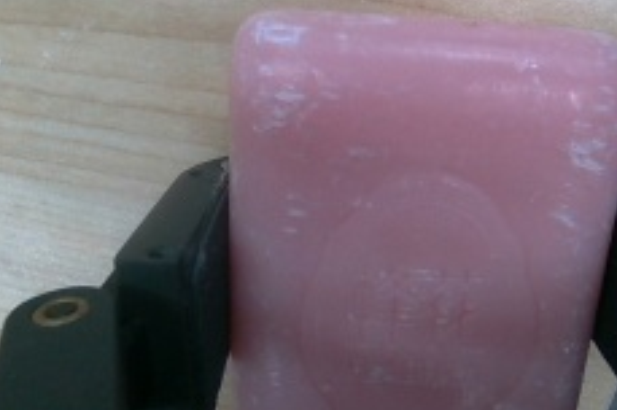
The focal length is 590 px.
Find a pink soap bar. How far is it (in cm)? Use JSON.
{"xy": [432, 130], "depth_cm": 7.0}
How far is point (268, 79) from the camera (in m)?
0.069
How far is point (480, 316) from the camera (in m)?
0.077
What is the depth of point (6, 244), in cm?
9.9
